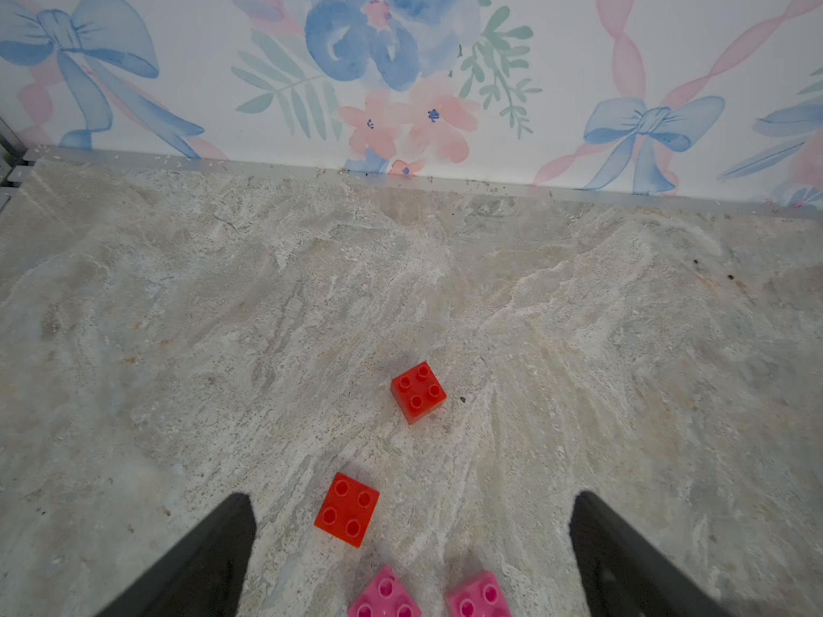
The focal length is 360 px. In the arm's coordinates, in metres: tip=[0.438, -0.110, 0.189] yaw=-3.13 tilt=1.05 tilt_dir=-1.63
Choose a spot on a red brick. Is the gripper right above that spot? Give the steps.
Red brick: at (346, 508)
Where the gripper would land: (383, 534)
Gap right in the picture ≈ -0.025 m
Gap up in the picture ≈ 0.012 m
Picture right, in the arm's axes = (cos(yaw), sin(yaw)) = (cos(-3.13), sin(-3.13)) = (-1.000, -0.012)
Picture up, in the arm's axes = (-sin(yaw), cos(yaw)) = (0.012, -1.000)
Move = gap right × picture right + gap up × picture up = -0.025 × (-1.000, -0.012) + 0.012 × (0.012, -1.000) = (0.025, -0.012) m
Goal = tip + move = (0.438, -0.110) + (0.025, -0.012) = (0.463, -0.122) m
Length of the move = √(0.025² + (-0.012)²) = 0.028 m
Lined up (within 0.02 m)? 0.028 ≥ 0.02, so no
